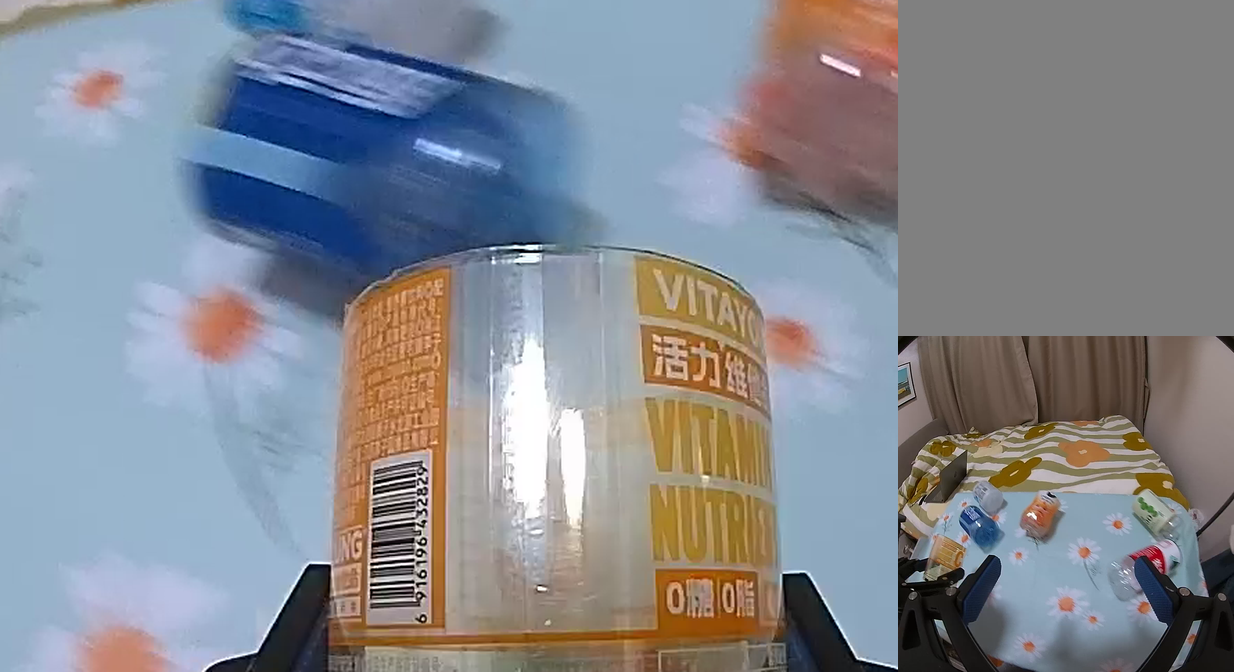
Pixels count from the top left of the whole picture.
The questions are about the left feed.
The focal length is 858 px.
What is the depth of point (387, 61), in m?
0.205
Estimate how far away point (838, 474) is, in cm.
21.5
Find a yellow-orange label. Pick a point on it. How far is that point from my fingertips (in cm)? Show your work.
Where the fingertips would meet: at (559, 591), depth: about 13.1 cm
Yellow-orange label: at (708, 479), depth: about 9.1 cm
Ahead = object depth - fingertip depth = 9.1 - 13.1 = -4.0 cm
Right of the fingertips: about 1.6 cm
Down from the fingertips: about -2.3 cm
Straight-line distance = sqrt(ahead^2 + right^2 + down^2) = sqrt((-4.0)^2 + 1.6^2 + (-2.3)^2) = 4.9 cm
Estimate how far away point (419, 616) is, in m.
0.085
